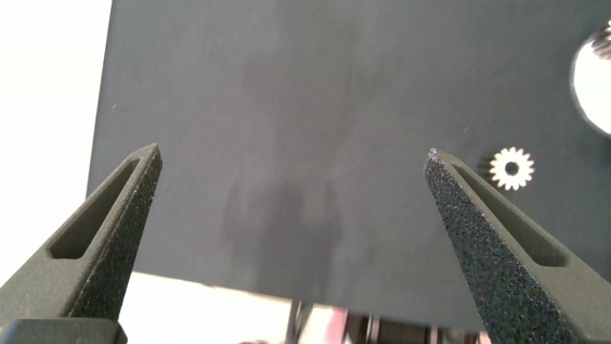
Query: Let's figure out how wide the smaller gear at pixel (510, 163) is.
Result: Something like 4 cm.
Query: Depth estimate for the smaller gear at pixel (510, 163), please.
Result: 36 cm or so.
